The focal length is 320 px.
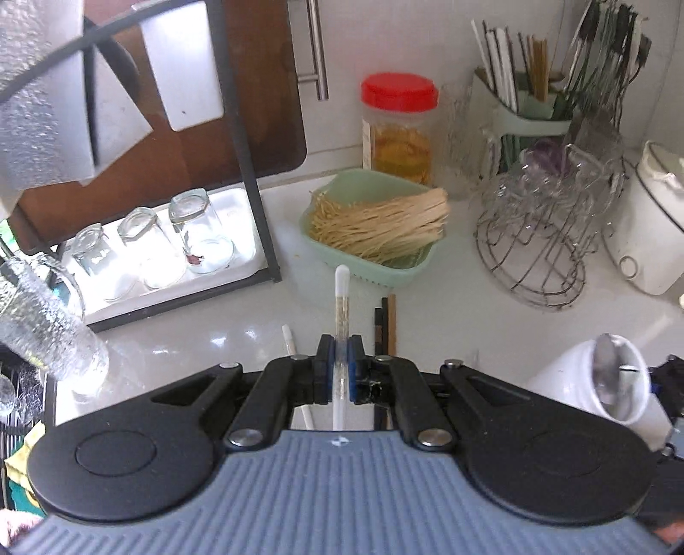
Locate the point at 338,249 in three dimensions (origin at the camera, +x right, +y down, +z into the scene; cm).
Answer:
(-0.4, -2.0, 33.0)

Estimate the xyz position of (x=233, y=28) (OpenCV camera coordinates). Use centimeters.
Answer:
(-10.8, -24.0, 24.0)

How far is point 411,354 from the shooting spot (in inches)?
11.98

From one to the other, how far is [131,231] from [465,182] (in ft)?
1.443

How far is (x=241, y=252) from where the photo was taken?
379mm

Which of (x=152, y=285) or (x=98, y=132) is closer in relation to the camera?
(x=98, y=132)

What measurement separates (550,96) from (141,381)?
702mm

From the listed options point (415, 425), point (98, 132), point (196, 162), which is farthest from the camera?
point (196, 162)

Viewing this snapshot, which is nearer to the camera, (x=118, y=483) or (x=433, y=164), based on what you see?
(x=118, y=483)

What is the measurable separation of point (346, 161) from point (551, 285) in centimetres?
34.4

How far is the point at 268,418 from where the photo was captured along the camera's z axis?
0.067m

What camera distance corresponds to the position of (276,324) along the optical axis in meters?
0.328

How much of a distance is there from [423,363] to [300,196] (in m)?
0.291

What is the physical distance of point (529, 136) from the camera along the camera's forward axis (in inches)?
14.38

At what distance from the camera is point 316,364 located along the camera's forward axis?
0.347 ft

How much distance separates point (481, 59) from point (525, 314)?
1.208ft

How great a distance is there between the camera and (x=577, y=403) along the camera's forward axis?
0.156 metres

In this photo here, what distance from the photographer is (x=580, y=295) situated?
1.114 ft

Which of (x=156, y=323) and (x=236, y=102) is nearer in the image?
(x=236, y=102)

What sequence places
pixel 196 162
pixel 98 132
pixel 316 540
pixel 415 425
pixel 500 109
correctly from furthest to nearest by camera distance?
pixel 500 109
pixel 196 162
pixel 98 132
pixel 415 425
pixel 316 540

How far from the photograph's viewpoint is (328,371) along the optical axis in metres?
0.106

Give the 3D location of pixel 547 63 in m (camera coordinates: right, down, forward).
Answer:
(0.281, -0.282, 0.302)

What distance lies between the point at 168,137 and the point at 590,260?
1.902 feet
